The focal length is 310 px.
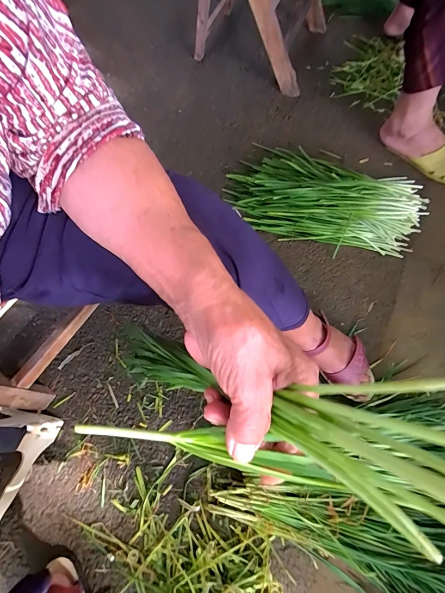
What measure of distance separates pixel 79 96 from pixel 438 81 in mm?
800

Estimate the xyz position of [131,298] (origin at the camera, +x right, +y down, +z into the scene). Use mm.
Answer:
(-102, 2, 342)

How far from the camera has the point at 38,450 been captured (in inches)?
21.96

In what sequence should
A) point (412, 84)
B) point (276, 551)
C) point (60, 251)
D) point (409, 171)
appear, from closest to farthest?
point (60, 251)
point (276, 551)
point (412, 84)
point (409, 171)

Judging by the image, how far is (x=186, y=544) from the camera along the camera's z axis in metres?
0.53

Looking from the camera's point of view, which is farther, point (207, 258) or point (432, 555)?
point (207, 258)

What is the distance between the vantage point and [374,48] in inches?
40.07

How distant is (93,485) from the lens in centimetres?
56.4

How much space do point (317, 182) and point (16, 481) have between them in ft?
2.79

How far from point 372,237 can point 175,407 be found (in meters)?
0.59

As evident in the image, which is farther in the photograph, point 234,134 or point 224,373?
point 234,134

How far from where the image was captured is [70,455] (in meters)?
0.58

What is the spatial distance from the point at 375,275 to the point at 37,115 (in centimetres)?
70.3

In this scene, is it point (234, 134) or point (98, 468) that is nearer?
point (98, 468)

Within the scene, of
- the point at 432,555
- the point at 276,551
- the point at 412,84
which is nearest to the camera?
the point at 432,555

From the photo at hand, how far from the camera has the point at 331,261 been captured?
728mm

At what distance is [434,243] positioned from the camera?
2.355ft

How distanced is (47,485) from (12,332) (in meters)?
0.32

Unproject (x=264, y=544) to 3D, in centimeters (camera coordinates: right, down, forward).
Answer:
(7.3, 43.0, 53.0)

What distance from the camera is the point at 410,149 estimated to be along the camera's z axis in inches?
31.55

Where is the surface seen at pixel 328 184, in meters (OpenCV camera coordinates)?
(0.249, -0.262, 0.715)

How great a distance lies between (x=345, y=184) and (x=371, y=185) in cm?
6.1

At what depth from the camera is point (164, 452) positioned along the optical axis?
1.900ft
